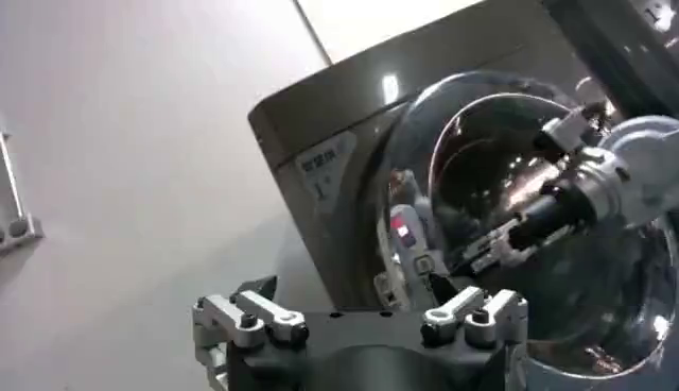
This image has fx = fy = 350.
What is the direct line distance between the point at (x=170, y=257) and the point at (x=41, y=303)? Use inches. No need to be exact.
17
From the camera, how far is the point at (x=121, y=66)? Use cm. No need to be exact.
133
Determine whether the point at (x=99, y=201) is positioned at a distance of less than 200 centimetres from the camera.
yep
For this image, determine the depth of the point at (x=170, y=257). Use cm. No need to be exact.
117
